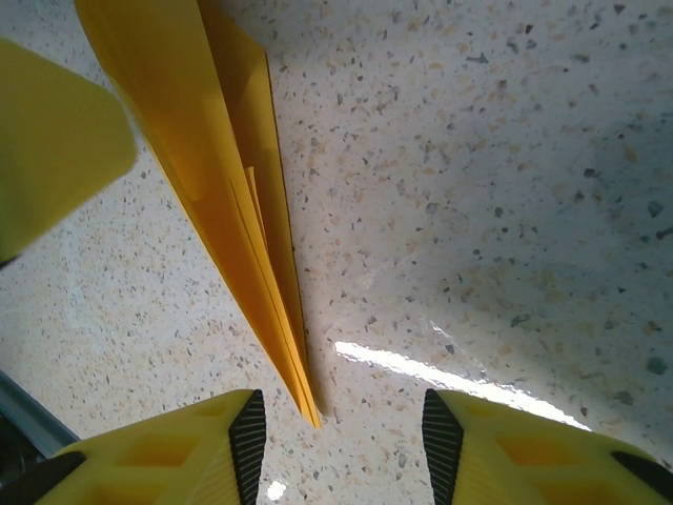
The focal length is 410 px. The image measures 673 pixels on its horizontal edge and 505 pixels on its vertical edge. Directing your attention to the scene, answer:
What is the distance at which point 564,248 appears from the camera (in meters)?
0.10

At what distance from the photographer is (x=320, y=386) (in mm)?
148

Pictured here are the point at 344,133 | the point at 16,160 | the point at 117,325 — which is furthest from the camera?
the point at 117,325

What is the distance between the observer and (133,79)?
0.549 feet

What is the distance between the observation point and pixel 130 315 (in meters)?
0.22

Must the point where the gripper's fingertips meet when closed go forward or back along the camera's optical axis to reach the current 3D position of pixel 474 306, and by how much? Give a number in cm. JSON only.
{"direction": "forward", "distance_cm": 1.7}

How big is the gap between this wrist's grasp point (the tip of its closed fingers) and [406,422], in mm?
44

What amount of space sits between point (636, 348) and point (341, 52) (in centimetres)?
11.0

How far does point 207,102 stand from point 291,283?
73 mm

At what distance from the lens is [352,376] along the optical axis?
13.8 centimetres

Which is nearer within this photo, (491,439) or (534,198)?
(491,439)

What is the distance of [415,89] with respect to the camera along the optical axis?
0.11m

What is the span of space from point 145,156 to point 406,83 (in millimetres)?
136

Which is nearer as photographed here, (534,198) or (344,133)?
(534,198)

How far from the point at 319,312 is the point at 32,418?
36.3 centimetres

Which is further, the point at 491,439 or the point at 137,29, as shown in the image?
the point at 137,29

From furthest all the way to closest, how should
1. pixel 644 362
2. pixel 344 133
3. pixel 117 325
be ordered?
pixel 117 325 → pixel 344 133 → pixel 644 362

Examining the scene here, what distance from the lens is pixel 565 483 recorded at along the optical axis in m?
0.06

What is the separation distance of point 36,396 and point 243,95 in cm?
34.1

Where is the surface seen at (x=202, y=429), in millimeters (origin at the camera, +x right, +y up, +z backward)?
(-23, -30, -70)

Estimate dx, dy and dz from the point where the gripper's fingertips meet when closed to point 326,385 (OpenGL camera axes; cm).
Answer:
(-0.5, -1.1, -5.3)

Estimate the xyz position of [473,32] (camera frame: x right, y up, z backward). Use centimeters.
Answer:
(3.3, 5.5, -10.0)

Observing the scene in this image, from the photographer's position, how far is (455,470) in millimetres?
70

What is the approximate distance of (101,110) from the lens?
3.18 inches

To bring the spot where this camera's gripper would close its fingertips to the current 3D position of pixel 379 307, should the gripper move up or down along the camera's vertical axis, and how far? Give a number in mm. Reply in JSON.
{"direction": "up", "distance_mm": 19}

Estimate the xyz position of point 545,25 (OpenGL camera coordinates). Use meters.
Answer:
(0.046, 0.052, -0.091)

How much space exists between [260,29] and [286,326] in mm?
103
